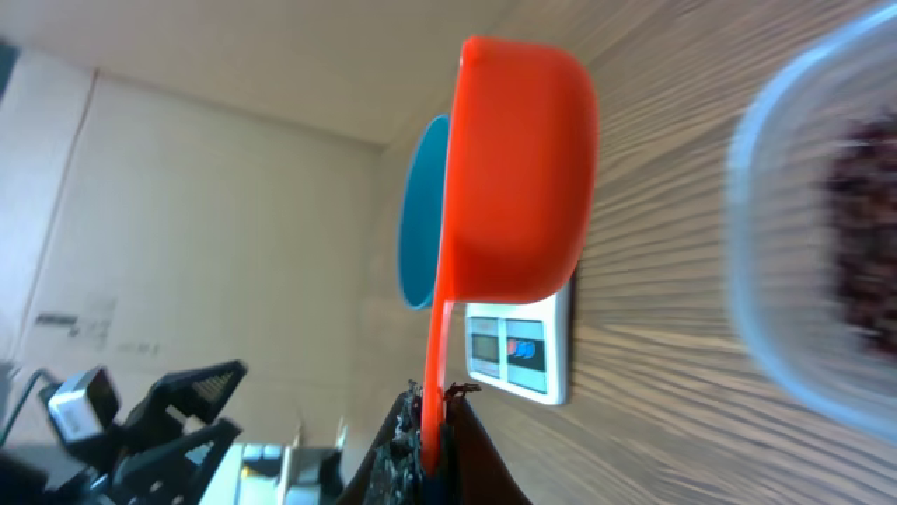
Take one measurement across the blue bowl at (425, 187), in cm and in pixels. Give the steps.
Real size ≈ 16.7 cm
Edges: (413, 307), (429, 126)
Size in pixels = √((429 - 413)² + (307 - 126)²) = 182 px
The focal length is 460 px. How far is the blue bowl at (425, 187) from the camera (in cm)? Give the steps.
Depth = focal length · real size / size in pixels = 460 · 16.7 / 182 = 42.2 cm
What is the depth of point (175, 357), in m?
1.011
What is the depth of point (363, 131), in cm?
105.4
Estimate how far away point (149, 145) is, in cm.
93.9
